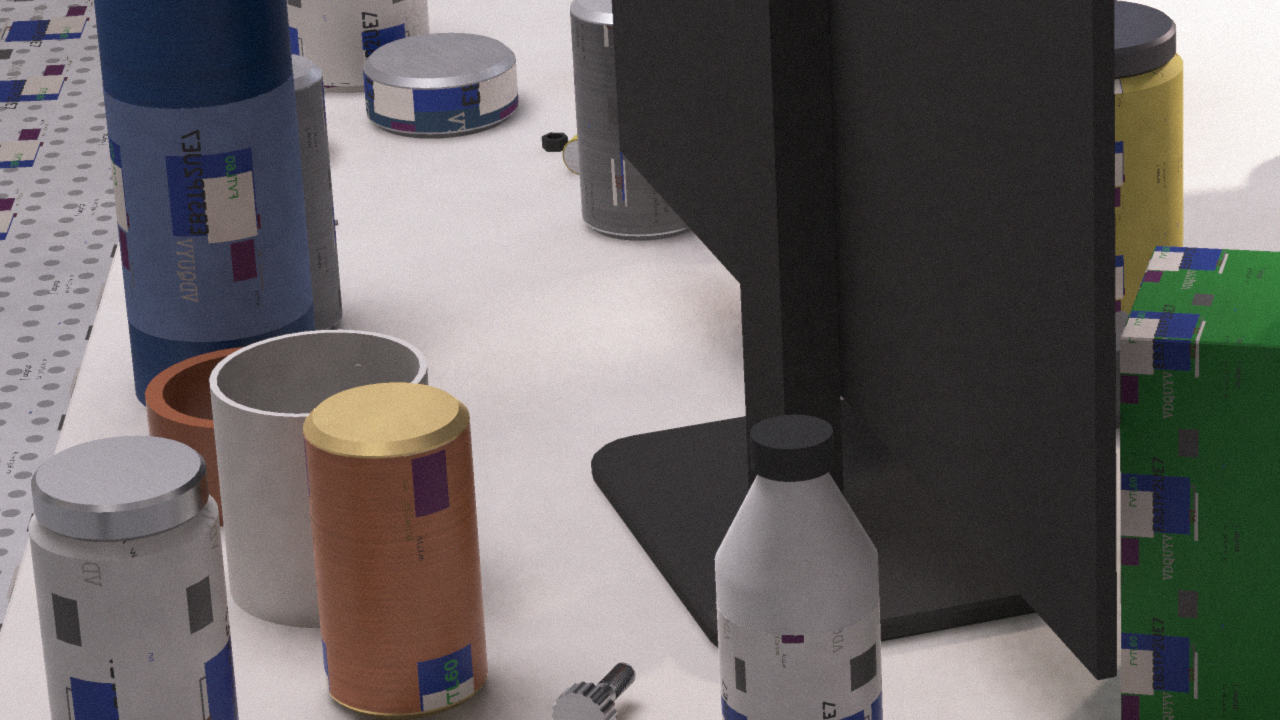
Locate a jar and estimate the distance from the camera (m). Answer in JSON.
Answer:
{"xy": [131, 583], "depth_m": 1.512}

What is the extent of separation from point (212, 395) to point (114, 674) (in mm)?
228

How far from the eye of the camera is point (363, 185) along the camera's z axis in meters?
2.22

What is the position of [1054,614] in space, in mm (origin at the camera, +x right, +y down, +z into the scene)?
(154, 94, 1537)

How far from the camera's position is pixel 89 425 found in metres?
1.94

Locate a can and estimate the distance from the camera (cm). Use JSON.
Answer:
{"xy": [440, 85], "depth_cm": 226.3}

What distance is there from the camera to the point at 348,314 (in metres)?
2.05

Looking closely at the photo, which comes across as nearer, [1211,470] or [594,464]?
[1211,470]

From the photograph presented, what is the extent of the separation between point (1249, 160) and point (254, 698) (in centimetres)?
73.6

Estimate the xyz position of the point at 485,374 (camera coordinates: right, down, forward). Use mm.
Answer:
(-74, 7, 1975)

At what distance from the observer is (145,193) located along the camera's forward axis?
1903 millimetres

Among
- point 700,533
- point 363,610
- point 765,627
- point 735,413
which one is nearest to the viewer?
point 765,627

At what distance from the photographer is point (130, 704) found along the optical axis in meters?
1.53

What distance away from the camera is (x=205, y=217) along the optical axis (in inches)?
74.81

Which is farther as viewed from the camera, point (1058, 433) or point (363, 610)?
point (363, 610)

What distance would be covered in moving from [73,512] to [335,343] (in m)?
0.29

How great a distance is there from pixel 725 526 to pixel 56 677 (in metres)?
0.35

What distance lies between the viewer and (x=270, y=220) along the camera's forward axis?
191.5 centimetres

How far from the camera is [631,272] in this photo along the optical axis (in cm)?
208.5
